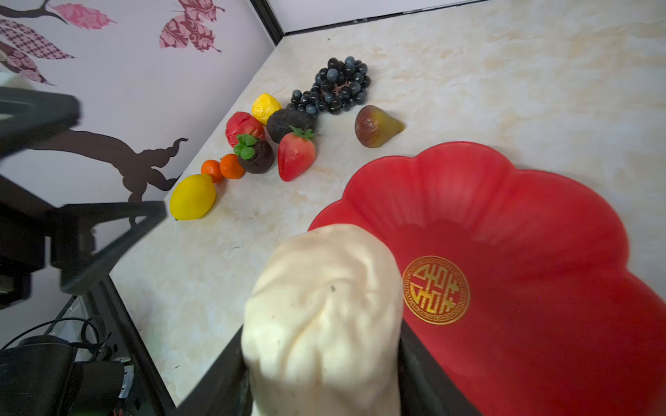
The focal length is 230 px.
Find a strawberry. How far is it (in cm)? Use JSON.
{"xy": [297, 153], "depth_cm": 34.9}
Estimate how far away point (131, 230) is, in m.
0.18
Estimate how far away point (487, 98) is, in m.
0.30
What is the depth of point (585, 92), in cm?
25.4
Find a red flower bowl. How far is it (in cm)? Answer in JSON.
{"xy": [530, 312], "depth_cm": 18.9}
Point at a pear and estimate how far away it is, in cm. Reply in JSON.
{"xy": [375, 127], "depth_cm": 30.7}
